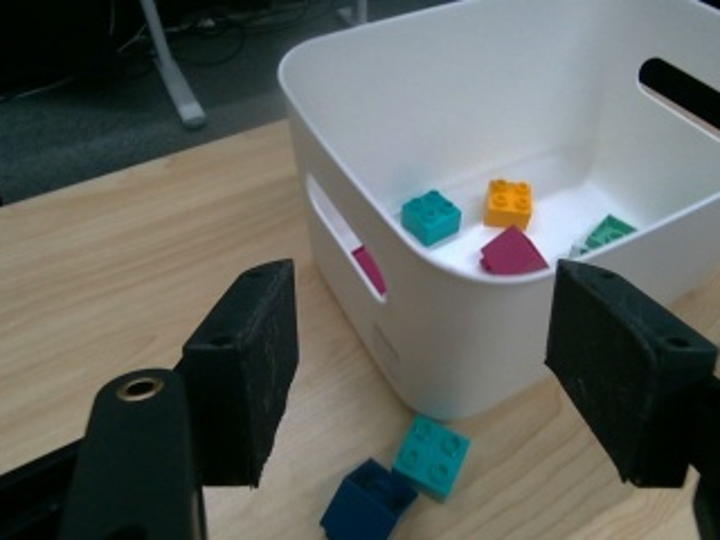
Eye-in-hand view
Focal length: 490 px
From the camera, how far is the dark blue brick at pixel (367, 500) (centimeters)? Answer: 22.6 centimeters.
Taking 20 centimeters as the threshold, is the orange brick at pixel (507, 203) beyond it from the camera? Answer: Yes.
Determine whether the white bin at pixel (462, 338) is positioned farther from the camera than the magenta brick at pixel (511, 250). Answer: No.
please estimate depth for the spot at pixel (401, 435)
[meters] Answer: 0.276 meters.
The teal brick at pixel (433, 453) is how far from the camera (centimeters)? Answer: 25.1 centimeters.
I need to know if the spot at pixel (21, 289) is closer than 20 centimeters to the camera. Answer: No.
